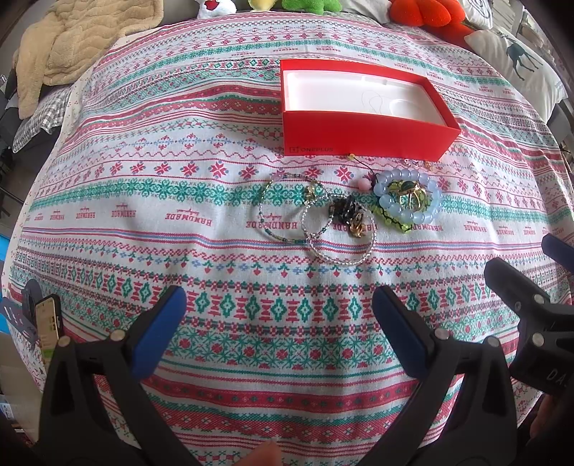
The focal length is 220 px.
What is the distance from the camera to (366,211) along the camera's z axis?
0.179 meters

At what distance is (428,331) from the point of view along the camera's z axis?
64mm

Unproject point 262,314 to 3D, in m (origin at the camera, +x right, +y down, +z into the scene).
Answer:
(-0.011, 0.061, 0.144)

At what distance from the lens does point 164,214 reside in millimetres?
174

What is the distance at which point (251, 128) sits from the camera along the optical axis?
221 mm

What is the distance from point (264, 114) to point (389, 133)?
138mm

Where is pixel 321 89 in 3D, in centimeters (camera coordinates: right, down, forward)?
(4.5, -14.2, 19.3)

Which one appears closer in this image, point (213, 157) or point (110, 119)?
point (213, 157)

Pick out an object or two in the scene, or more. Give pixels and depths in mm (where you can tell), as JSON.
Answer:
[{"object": "pale blue bead bracelet", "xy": [412, 214]}, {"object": "red box", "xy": [362, 134], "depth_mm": 175}, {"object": "beige blanket", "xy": [72, 43]}, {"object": "phone", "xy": [48, 324]}]

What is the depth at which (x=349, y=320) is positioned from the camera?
0.446ft

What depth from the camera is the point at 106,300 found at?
140 mm

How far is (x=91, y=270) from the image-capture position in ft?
0.503

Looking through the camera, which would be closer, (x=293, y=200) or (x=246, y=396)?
(x=246, y=396)

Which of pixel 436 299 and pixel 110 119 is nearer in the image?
pixel 436 299

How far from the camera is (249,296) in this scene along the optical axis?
0.150m

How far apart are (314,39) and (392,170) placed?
0.955 ft

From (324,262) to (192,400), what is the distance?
14.3 cm
